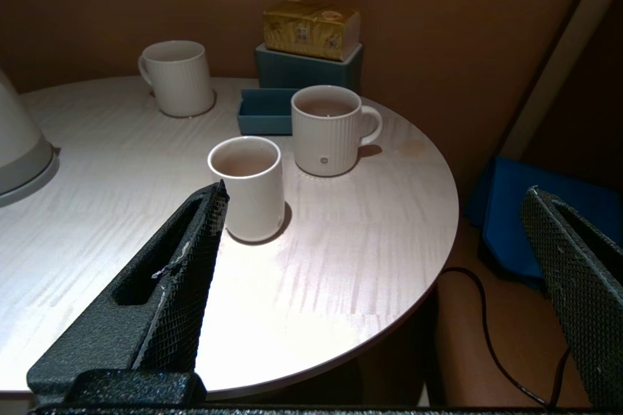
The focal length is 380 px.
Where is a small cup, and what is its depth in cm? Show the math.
Position in the image: (246, 163)
Edge pixels: (238, 137), (266, 238)
Span in the image = √((266 − 238)² + (238 − 137)²) = 105 px
True span ≈ 11.4 cm
Distance = focal length × true span / span in the image = 380 × 11.4 / 105 = 41.3 cm
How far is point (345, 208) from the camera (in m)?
0.459
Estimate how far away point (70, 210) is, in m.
0.437
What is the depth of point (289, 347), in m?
0.341
